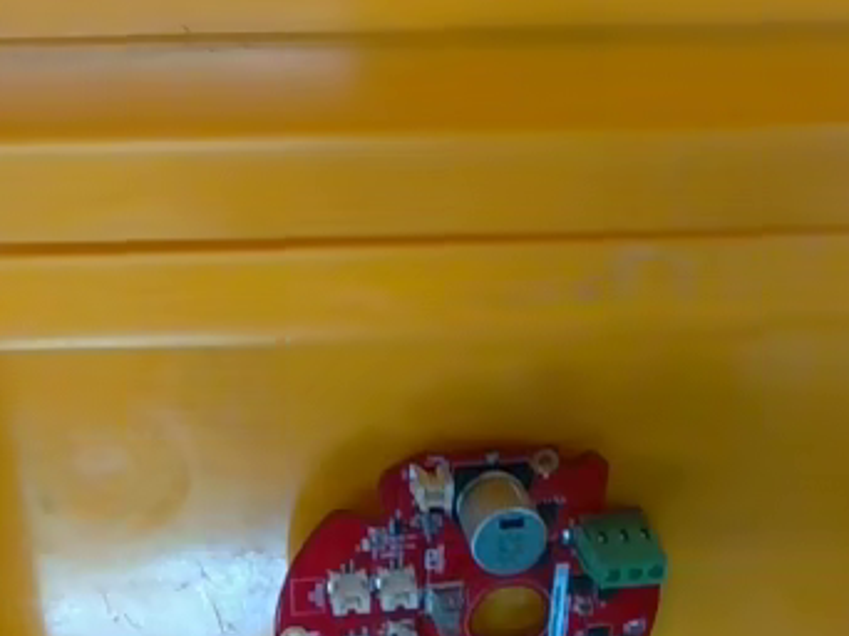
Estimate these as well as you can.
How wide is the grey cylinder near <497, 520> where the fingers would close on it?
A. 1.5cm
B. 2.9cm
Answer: A.
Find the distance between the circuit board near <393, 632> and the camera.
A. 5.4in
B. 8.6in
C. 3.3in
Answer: B.
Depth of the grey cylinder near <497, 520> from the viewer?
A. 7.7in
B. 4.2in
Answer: A.
